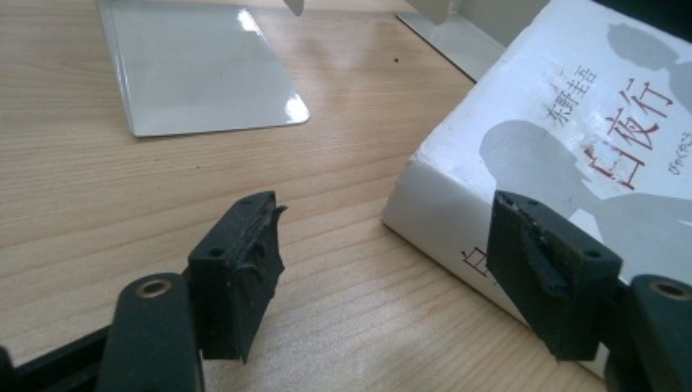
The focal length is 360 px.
Work out how far the point at x=88, y=44 is from the camera's viewpoint. Answer in millimetres. Format: JSON
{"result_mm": 183}
Checking: how far is the point at x=95, y=97 from my camera right now (millimetres)? Format: JSON
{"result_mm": 160}
Checking: how far is the point at x=95, y=97 from the point at x=278, y=141 (millimetres)? Format: JSON
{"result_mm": 84}
Is the point at x=415, y=299 in excess of 95 mm from the lens? Format: JSON
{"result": true}
Tell me if the point at x=514, y=196 is beyond 37 mm from the camera. Format: JSON
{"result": true}
Estimate how far the point at x=88, y=44 lies from the point at x=514, y=196 in the physical scene. Answer in millimetres. Format: JSON
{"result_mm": 215}
How far away does the point at x=606, y=33 sit from the point where this was shot (millimetres)? Format: JSON
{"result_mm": 171}
